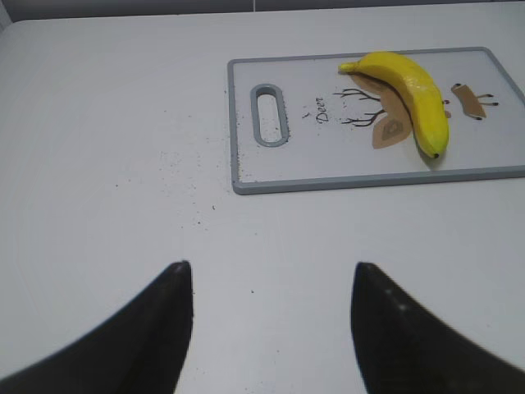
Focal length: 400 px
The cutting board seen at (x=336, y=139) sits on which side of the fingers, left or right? Right
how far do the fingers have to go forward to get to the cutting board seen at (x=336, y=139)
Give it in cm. 34.2 cm
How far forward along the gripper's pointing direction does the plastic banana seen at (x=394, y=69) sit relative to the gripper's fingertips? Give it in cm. 40.0 cm
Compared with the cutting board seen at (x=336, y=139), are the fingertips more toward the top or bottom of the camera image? Bottom
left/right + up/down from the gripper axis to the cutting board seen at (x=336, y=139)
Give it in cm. 7.6 cm to the right, 3.7 cm down
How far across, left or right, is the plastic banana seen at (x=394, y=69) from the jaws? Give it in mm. 150 mm to the right
